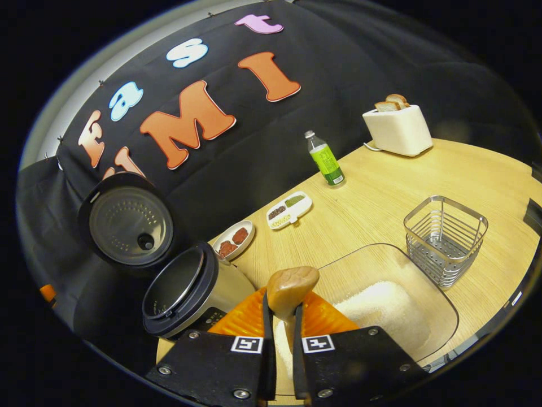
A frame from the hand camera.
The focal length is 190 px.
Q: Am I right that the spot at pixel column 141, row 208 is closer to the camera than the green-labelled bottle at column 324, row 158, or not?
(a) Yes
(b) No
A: a
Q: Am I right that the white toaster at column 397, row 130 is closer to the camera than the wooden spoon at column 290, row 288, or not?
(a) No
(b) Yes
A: a
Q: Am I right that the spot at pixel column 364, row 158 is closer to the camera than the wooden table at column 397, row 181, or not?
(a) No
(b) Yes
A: a
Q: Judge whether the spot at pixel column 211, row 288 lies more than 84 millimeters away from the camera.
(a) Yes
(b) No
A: a
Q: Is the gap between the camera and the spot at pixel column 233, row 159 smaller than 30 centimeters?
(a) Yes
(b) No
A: b
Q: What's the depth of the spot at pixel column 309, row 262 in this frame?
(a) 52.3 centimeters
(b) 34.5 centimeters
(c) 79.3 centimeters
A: b
